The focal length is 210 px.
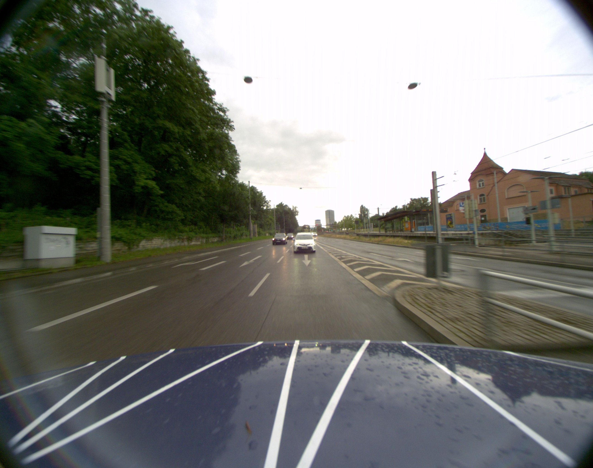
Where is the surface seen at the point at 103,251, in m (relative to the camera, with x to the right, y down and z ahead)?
(-10.49, 0.80, 11.23)

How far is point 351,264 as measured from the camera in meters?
10.8

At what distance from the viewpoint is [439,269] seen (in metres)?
4.51

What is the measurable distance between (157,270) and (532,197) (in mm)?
62158

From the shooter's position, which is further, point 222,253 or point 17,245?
point 222,253

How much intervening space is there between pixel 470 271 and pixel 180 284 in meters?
11.1

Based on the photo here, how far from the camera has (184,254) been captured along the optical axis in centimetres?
1662

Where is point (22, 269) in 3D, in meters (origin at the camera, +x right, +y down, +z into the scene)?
(-12.04, 1.45, 9.11)

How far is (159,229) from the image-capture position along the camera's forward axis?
19.8m

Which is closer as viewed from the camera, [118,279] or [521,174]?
[118,279]

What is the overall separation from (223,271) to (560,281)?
12103 mm

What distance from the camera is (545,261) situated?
9364 millimetres

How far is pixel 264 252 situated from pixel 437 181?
676 inches

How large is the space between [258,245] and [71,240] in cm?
1966

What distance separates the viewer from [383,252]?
15541 millimetres

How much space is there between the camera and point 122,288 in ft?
22.6

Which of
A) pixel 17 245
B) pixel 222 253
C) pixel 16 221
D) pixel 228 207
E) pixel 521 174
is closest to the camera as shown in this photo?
pixel 17 245

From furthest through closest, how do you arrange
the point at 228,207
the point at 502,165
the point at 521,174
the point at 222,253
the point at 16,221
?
the point at 502,165
the point at 521,174
the point at 228,207
the point at 222,253
the point at 16,221

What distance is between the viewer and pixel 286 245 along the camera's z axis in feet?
87.0

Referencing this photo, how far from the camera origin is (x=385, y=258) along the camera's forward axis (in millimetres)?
12386

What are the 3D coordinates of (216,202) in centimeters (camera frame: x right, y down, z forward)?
(-1111, -470, 2859)

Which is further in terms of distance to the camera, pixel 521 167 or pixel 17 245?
pixel 521 167

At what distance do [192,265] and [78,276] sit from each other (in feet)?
14.4
